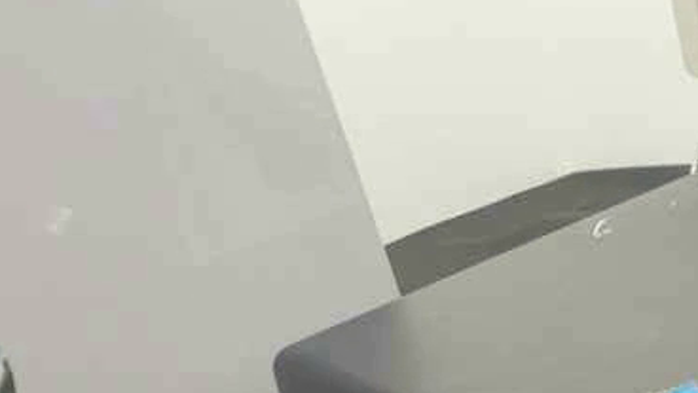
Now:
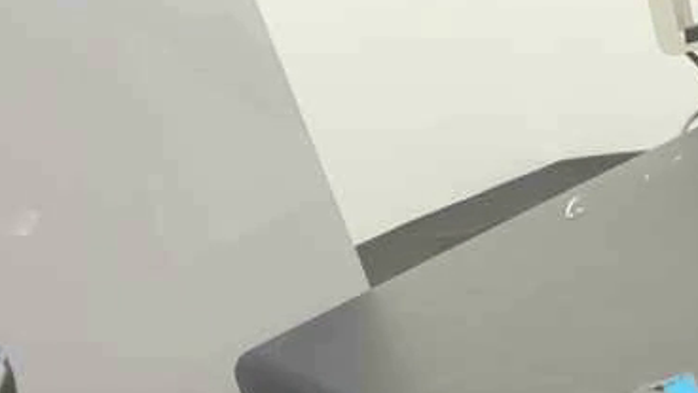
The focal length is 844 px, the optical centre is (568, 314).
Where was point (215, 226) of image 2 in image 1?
[257, 228]
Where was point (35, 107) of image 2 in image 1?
[96, 110]
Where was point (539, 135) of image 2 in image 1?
[562, 150]
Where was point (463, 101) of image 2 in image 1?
[488, 114]
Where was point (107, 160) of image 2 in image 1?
[160, 162]
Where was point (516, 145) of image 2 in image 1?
[539, 158]
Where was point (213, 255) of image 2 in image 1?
[254, 255]
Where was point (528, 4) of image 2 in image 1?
[555, 22]
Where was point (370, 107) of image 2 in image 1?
[398, 117]
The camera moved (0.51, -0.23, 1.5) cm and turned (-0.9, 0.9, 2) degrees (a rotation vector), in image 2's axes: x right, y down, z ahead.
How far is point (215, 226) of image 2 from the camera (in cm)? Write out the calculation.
Match in image 1: (257, 228)
Lens distortion: small
With the camera's turn undone = (257, 228) rotated by (0.9, -0.9, -2) degrees = (238, 225)
Shift in x = 238 − 215 = 23 px
Pixels from centre = 238 − 568 = -330 px
Depth = (focal length × move right − pixels from centre × move ahead) / shift = (844 × 0.51 − (-330) × 1.5) / 23 = (430.44 − (-495)) / 23 = 925.44 / 23 = 40.2 cm
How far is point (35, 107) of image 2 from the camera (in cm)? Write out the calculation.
Match in image 1: (96, 110)
Lens distortion: too large to triangulate
Depth by eye ≈ 35.0 cm
